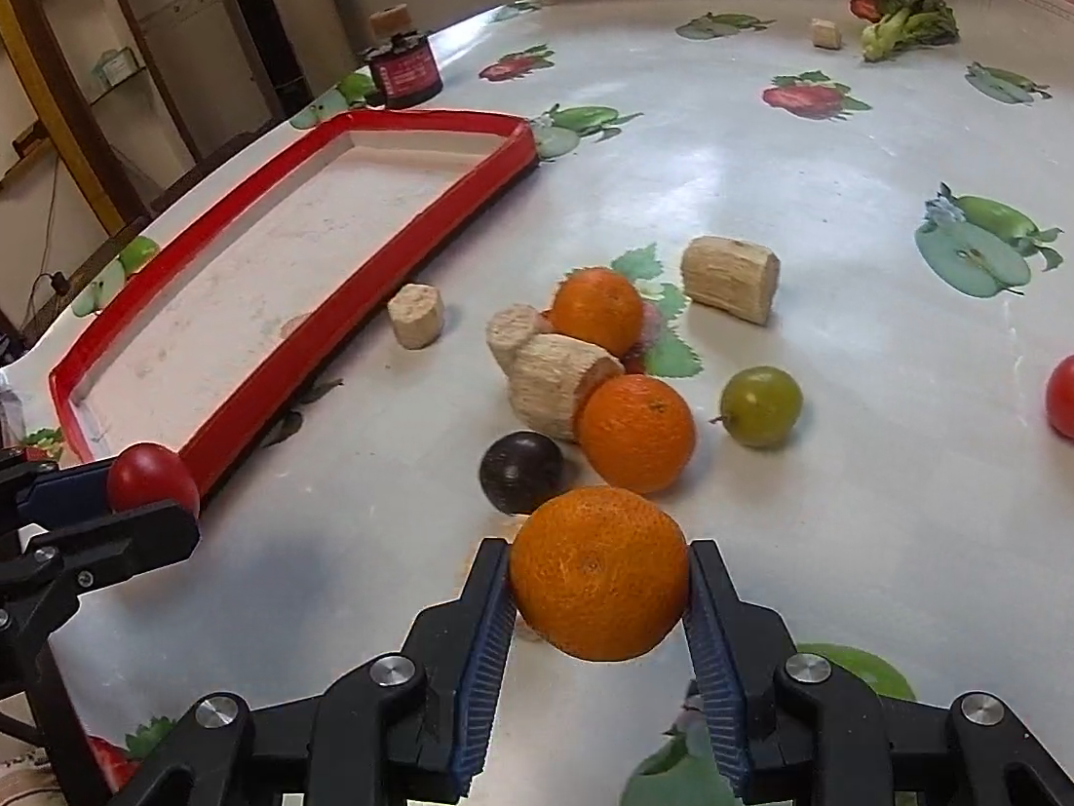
**If they were exactly equal in size, which would fill less of the frame: the green tomato at 760,406 or the red-labelled jar?**
the red-labelled jar

**To line the green tomato at 760,406 up vertically with the red-labelled jar in the picture, must the green tomato at 760,406 slide to the left?**
yes

**Where would you grab the green tomato at 760,406, its left or right side, to pull it out toward the nearest side edge of the image?**
right

**Suppose a laser rangefinder on the camera measures both. Which reflection returns sooner, the dark plum or the red-labelled jar?**
the dark plum

